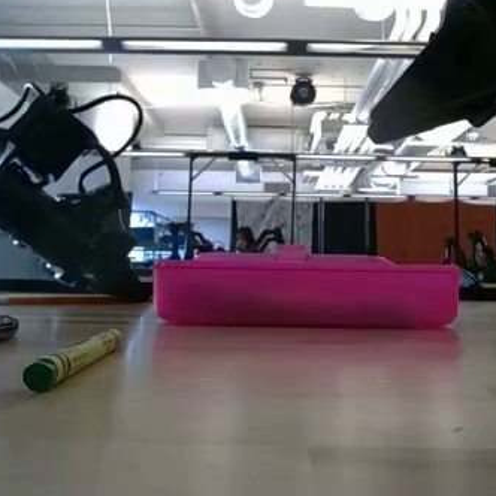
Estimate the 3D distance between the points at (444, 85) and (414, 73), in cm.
1.7
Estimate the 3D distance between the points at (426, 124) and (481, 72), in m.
0.051
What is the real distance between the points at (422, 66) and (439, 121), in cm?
5.1
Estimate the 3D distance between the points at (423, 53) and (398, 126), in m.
0.047
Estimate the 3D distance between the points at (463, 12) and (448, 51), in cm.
1.9
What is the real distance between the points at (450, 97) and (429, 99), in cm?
1.0
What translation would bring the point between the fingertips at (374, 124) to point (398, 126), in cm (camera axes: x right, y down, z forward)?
1.6, -0.1, 0.8
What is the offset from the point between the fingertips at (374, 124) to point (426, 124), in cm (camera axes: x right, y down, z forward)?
3.3, -0.2, 1.0
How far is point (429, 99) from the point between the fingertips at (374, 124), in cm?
3.6
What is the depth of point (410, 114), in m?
0.259
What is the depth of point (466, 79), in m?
0.246
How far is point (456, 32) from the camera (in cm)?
24.9
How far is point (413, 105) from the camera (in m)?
0.258
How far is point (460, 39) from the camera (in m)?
0.251
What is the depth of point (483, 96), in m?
0.288
